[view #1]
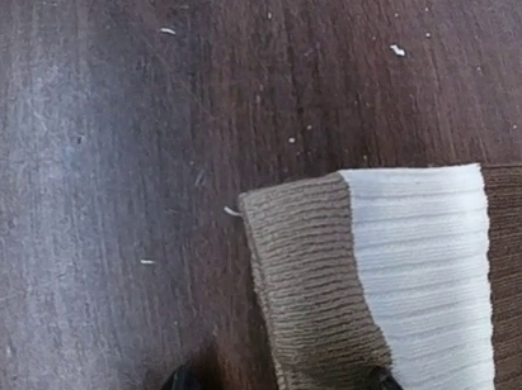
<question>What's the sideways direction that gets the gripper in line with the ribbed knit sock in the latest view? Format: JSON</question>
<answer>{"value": "right"}</answer>
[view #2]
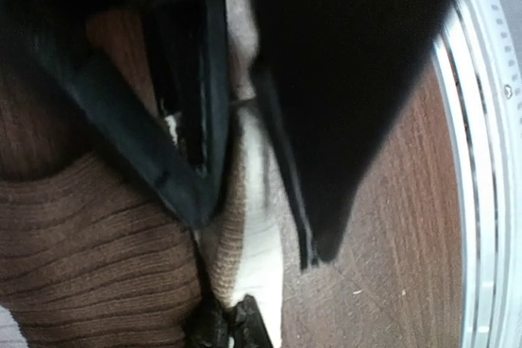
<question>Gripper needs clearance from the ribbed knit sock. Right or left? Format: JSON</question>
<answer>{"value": "right"}</answer>
